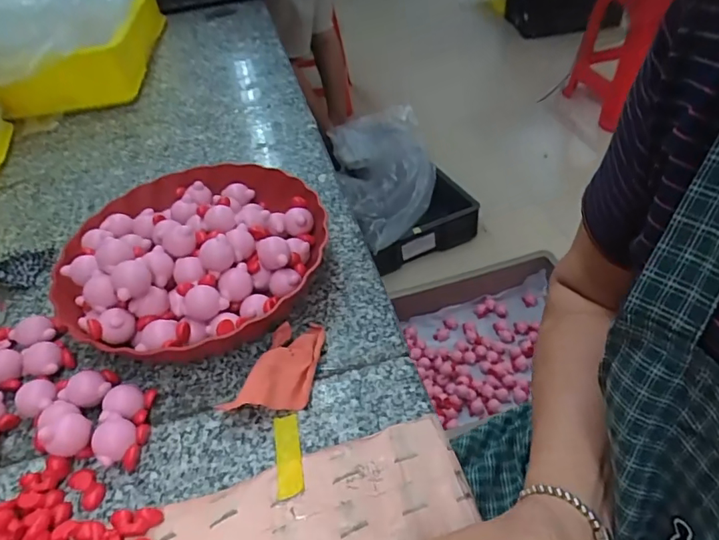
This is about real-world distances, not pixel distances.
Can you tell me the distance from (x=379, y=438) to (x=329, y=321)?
0.125 metres

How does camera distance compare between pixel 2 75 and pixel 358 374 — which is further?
pixel 2 75

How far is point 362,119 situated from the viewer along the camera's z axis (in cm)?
187.1

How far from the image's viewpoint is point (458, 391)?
1.183 metres

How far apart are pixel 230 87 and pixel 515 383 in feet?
2.929

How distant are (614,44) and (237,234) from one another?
2531 mm

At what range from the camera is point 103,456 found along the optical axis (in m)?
0.351

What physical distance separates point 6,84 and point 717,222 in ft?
3.101

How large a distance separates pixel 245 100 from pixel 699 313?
71.9 centimetres

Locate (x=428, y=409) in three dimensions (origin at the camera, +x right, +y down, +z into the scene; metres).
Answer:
(0.051, 0.102, 0.372)

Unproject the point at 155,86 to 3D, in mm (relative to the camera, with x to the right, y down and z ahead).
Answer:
(-363, -326, 903)

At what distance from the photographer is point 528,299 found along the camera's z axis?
1.395m

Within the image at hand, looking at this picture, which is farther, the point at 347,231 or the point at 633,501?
the point at 347,231

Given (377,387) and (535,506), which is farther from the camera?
(377,387)

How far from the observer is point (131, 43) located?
85.8 centimetres

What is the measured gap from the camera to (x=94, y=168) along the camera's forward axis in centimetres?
69.7

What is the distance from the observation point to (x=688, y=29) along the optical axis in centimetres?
23.7

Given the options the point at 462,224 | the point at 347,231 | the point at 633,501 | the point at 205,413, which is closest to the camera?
the point at 633,501

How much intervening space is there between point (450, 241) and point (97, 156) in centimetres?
110.2

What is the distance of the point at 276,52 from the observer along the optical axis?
95.4cm

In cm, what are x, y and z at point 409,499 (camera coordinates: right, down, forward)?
(3.2, 14.6, 32.4)

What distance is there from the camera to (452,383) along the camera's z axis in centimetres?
119.8

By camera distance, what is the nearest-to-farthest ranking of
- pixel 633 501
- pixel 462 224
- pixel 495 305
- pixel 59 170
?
pixel 633 501, pixel 59 170, pixel 495 305, pixel 462 224
